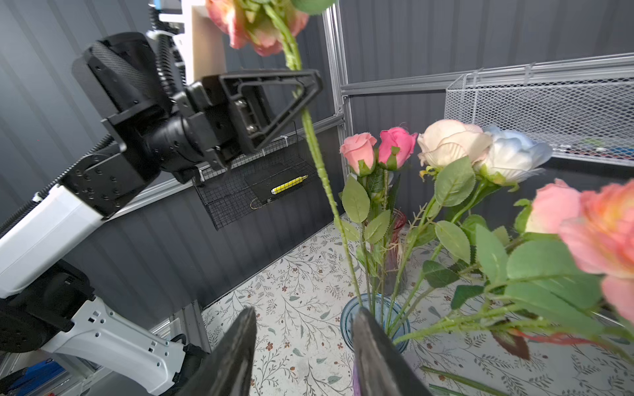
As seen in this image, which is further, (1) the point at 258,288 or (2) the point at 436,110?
(1) the point at 258,288

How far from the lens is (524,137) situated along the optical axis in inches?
9.37

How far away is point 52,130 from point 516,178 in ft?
2.624

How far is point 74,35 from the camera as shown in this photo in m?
0.452

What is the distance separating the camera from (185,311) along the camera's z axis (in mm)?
718

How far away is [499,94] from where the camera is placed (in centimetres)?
45.5

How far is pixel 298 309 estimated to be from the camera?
0.633 m

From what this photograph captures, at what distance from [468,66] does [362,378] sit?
655mm

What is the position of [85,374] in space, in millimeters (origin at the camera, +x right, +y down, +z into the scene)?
(-596, 463, 601)

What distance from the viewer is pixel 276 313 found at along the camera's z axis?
634 mm

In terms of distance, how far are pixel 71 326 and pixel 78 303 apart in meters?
0.029

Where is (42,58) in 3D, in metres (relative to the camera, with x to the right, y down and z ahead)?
(-0.517, -0.248, 0.436)

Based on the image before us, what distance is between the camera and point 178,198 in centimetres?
64.0

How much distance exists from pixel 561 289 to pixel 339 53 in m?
0.834

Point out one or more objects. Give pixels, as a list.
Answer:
- tall peach stem [318,157]

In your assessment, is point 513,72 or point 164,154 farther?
point 513,72

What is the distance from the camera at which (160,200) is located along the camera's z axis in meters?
0.617

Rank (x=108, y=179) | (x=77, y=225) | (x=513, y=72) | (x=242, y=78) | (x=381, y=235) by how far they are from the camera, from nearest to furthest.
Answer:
(x=242, y=78)
(x=108, y=179)
(x=77, y=225)
(x=381, y=235)
(x=513, y=72)
